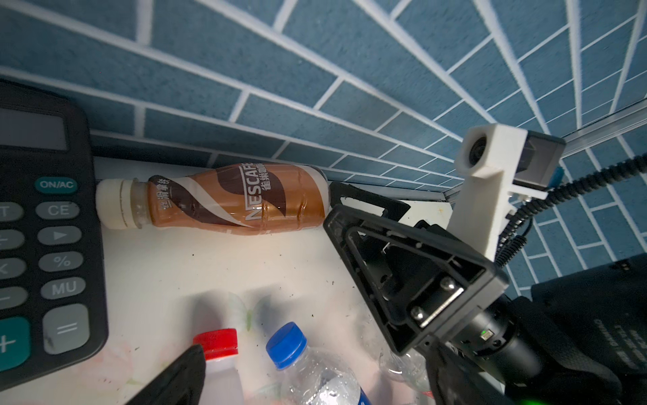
- If the picture loses rows of pixels from its top, does the blue-capped bottle at x=320, y=381 outlast the brown bottle at x=246, y=198?
- Yes
- Pushing the calculator at x=52, y=281 leftward: does that bring it nearer the image centre?
- No
- In a horizontally mirrored copy of this shot, the blue-capped bottle at x=320, y=381 sits on which side of the calculator at x=52, y=281, left or right?
- Left
